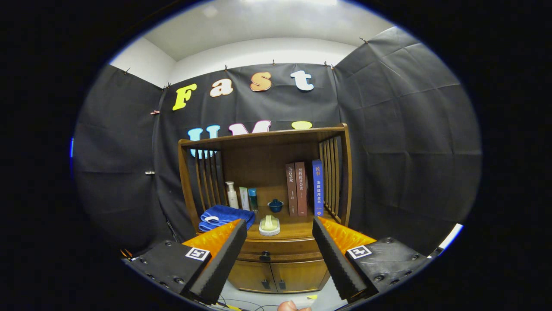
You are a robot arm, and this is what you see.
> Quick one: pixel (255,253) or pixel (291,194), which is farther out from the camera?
I think pixel (291,194).
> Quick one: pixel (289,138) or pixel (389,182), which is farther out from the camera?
I think pixel (389,182).
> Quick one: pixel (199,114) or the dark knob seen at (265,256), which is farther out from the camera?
I think pixel (199,114).
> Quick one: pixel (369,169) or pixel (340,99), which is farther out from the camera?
I think pixel (340,99).
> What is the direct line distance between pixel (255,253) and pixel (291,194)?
Best guess: 31.3 centimeters.
